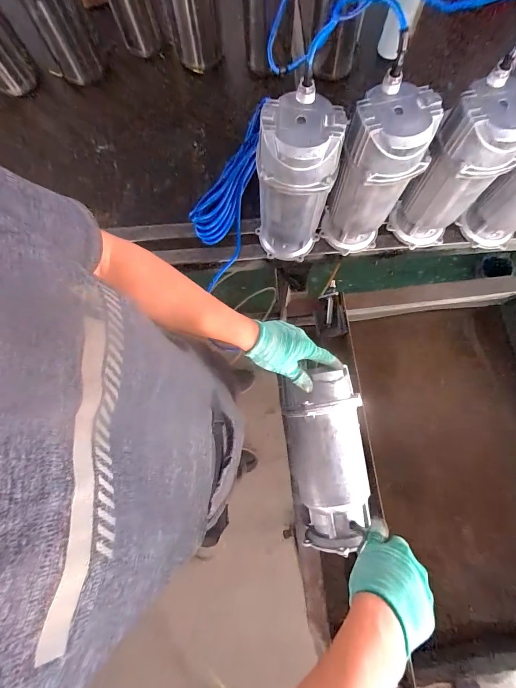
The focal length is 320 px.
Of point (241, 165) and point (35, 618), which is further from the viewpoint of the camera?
point (241, 165)

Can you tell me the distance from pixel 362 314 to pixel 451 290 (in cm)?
19.7

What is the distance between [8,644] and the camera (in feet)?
0.553

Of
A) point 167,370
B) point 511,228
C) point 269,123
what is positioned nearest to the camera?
point 167,370

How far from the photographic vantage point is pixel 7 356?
188mm

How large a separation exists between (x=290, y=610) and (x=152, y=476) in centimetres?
139.9

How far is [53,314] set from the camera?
0.743 ft

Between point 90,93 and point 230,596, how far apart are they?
1.879m

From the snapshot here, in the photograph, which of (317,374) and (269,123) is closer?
(269,123)

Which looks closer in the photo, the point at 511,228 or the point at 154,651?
the point at 511,228

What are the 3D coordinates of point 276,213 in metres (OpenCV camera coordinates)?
(0.036, -0.234, 0.571)

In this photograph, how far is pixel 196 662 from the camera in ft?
4.101

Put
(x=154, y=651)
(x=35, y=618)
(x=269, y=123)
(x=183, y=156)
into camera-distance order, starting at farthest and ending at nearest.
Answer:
(x=154, y=651) → (x=183, y=156) → (x=269, y=123) → (x=35, y=618)

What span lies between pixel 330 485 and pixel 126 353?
402 millimetres

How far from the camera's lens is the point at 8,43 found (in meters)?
0.783

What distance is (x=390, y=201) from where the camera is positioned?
0.570 meters

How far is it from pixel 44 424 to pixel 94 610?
0.123m

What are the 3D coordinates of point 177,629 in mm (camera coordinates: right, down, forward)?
(-326, 1177, 1352)

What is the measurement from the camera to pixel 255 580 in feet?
4.651

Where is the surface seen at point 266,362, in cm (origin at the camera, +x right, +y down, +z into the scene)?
(1.5, 2.9, 51.2)

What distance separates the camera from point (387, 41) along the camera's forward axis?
0.836 m

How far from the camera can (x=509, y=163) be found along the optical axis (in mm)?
491

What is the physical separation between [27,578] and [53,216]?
31.6cm
